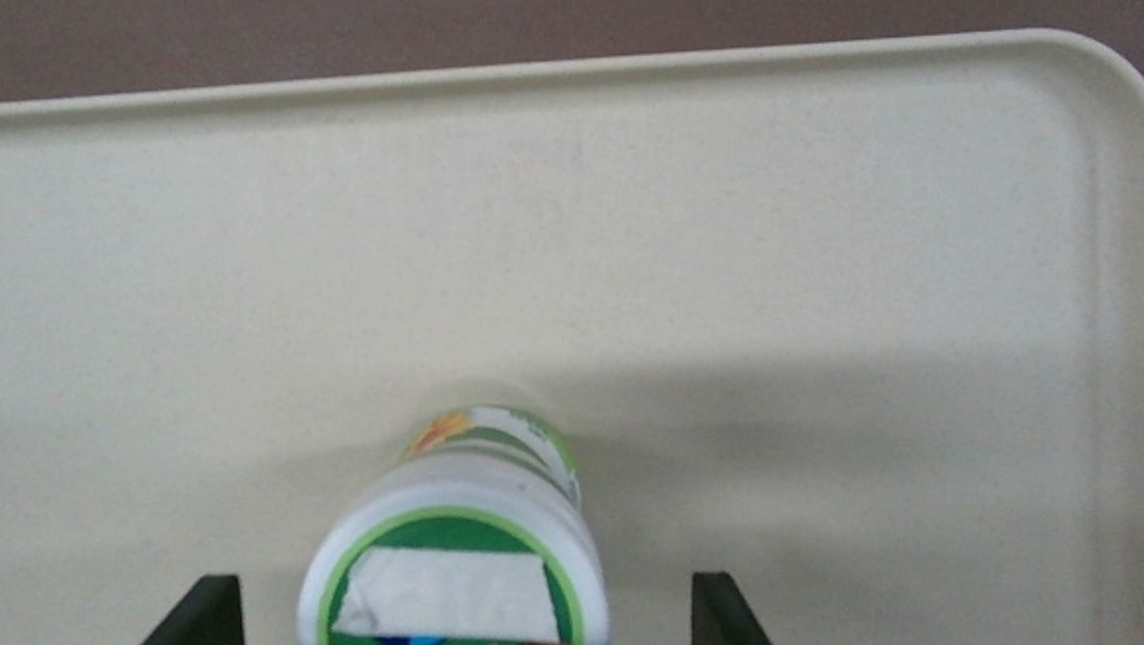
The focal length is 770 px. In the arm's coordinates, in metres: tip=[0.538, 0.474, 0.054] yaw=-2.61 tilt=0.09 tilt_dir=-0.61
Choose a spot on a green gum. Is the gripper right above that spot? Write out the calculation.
Green gum: pixel (453, 634)
Going straight down, the gripper lands at: (470, 579)
Error right in the picture ≈ 0.001 m
Error up in the picture ≈ 0.002 m
Picture right, in the arm's axes = (cos(yaw), sin(yaw)) = (cos(-2.61), sin(-2.61)) = (-0.862, -0.507)
Picture up, in the arm's axes = (-sin(yaw), cos(yaw)) = (0.507, -0.862)
Move = error right * picture right + error up * picture up = 0.001 * (-0.862, -0.507) + 0.002 * (0.507, -0.862) = (0.000, -0.002) m
Target = tip + move = (0.538, 0.474) + (0.000, -0.002) = (0.538, 0.472) m
Length of the move = sqrt(0.000^2 + (-0.002)^2) = 0.002 m
Lined up (within 0.02 m)? 0.002 < 0.02, so yes
